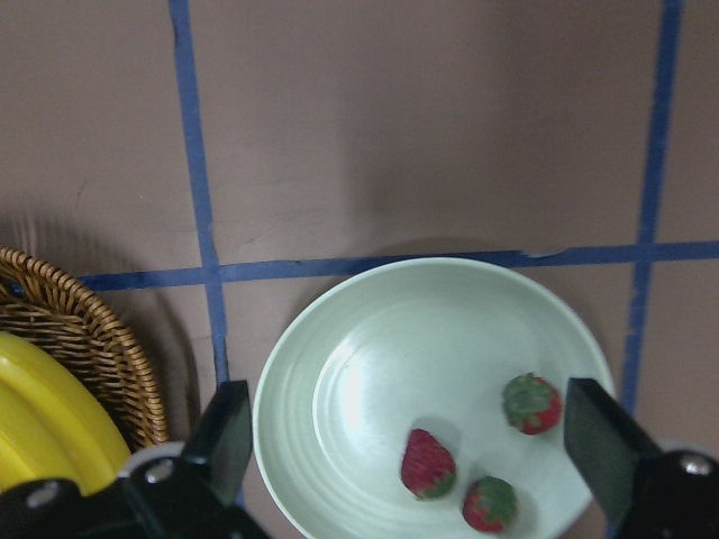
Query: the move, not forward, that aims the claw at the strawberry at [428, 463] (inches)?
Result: 0.8in to the right; 4.3in down
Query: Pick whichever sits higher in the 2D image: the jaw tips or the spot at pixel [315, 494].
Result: The jaw tips
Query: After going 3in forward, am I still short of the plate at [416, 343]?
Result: Yes
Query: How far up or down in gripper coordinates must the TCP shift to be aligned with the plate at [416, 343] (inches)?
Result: 1.5in down
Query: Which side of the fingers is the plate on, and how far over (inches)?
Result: 0.5in to the right
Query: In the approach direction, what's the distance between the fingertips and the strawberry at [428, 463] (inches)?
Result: 5.4in
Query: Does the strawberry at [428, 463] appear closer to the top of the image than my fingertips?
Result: No
